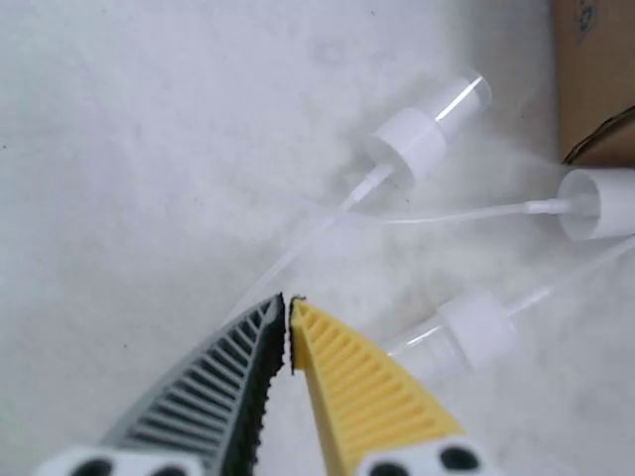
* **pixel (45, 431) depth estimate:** 0.16 m
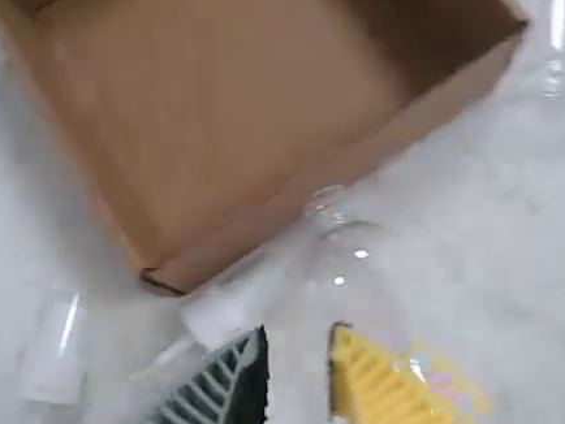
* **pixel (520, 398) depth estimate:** 0.21 m
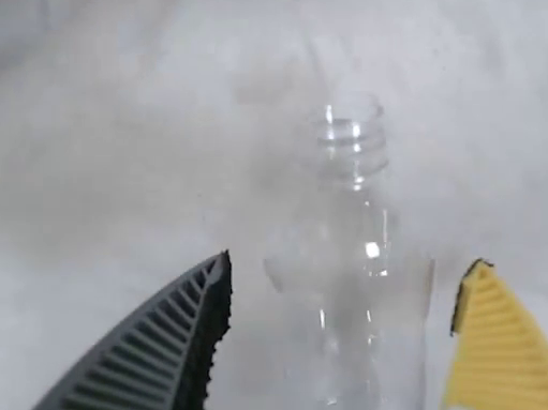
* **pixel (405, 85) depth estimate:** 0.12 m
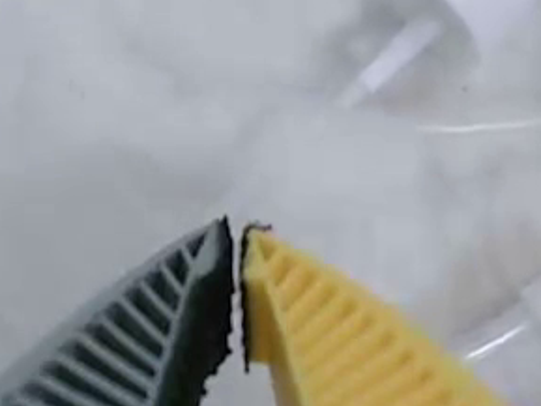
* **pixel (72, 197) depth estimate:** 0.17 m
